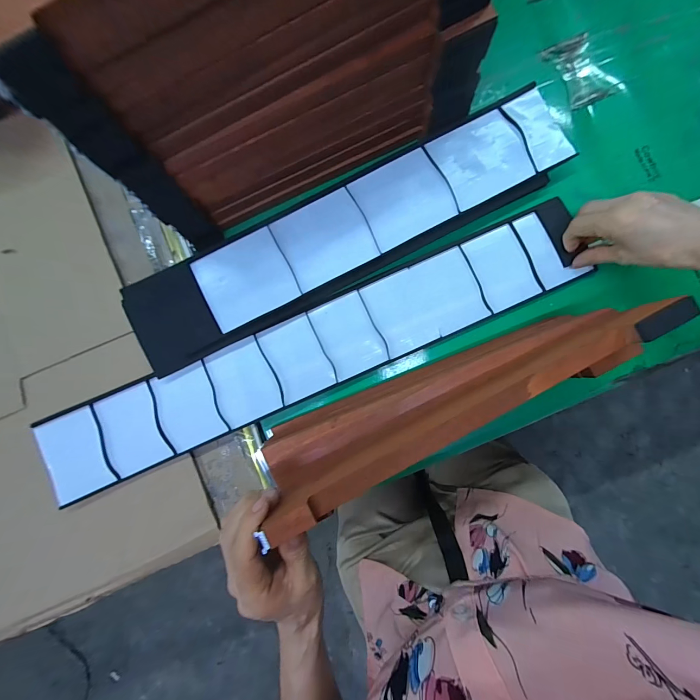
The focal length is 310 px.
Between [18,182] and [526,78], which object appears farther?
[18,182]

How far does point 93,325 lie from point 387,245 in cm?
56.9

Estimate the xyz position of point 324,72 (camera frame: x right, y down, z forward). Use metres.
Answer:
(-0.022, -0.239, 0.271)

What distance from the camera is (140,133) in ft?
0.79

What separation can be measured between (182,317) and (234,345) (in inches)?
2.40

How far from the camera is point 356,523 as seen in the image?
19.05 inches

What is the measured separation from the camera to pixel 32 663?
970 millimetres

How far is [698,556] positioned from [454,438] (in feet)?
4.53

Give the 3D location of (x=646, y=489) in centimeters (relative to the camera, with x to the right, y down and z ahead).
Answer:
(94.2, 44.4, 99.6)

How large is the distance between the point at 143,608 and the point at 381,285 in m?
1.26

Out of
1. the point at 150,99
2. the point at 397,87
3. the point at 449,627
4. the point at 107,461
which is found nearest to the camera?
the point at 449,627

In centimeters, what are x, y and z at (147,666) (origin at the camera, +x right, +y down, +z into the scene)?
(-63.6, 99.6, 98.7)

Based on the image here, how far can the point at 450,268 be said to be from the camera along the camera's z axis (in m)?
0.36

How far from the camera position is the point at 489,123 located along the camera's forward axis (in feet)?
1.17

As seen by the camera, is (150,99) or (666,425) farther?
(666,425)

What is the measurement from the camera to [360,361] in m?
0.35

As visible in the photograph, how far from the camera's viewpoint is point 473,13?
265 mm

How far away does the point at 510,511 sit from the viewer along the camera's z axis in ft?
1.38

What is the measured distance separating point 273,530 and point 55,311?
52.1 centimetres

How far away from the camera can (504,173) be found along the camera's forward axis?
35.2 centimetres

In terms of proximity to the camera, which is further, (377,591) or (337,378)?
(377,591)

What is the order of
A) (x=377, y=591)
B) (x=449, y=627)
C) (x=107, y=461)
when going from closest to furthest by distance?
1. (x=449, y=627)
2. (x=107, y=461)
3. (x=377, y=591)

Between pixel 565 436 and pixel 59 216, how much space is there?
137.6 centimetres
